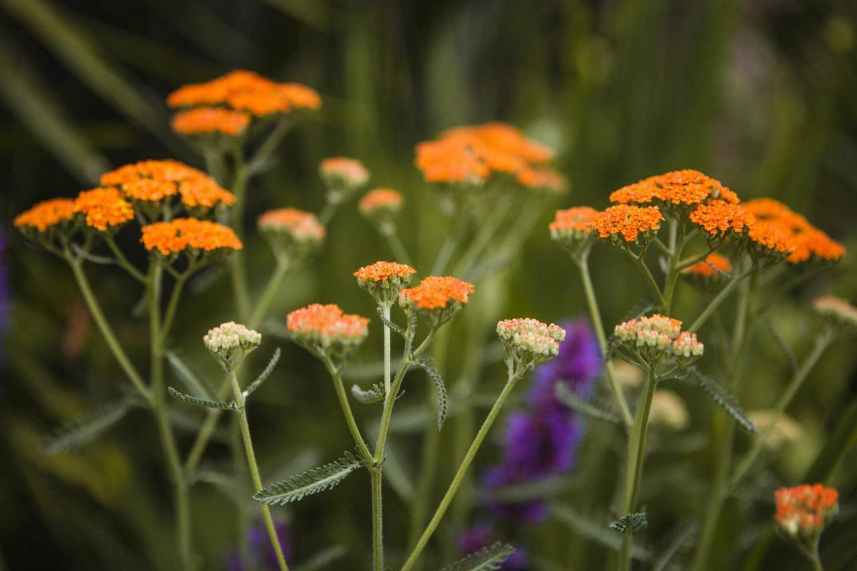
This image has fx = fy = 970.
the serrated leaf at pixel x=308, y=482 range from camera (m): 0.257
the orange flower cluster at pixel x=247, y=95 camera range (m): 0.381
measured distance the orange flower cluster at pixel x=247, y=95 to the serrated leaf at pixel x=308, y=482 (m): 0.182
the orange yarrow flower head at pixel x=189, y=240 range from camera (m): 0.294
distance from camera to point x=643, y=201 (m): 0.283
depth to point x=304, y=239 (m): 0.372
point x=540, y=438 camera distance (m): 0.448
